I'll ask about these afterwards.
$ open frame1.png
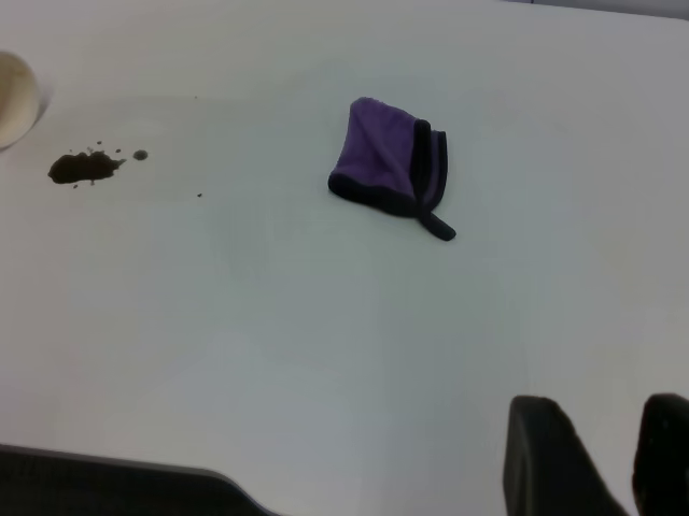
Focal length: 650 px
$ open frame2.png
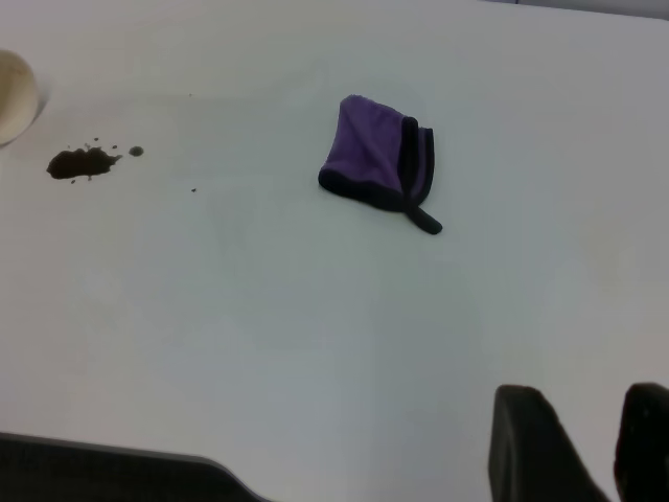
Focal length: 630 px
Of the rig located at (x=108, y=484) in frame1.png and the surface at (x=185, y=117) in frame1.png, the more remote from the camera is the surface at (x=185, y=117) in frame1.png.
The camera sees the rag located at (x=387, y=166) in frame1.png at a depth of 593 mm.
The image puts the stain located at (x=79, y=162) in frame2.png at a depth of 613 mm.
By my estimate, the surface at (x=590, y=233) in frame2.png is 579 mm from the camera.
